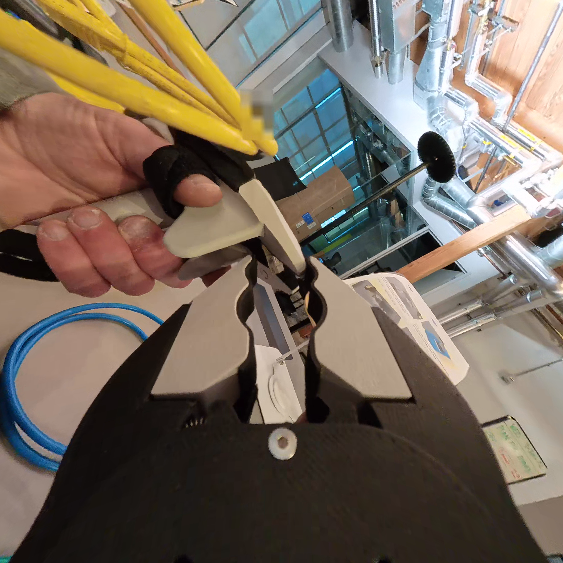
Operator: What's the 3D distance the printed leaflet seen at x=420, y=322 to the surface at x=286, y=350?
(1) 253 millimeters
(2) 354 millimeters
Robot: 2
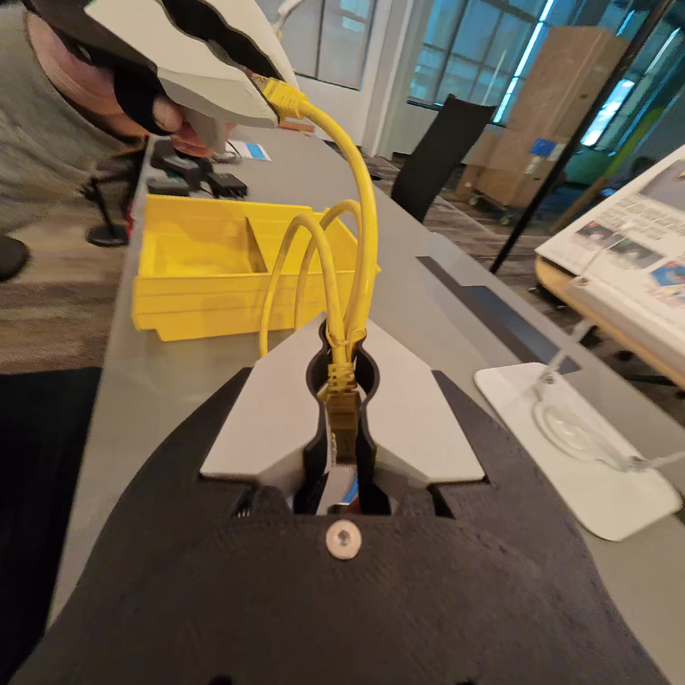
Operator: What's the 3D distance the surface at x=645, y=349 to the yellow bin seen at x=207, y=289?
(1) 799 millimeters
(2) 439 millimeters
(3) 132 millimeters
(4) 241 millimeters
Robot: 2
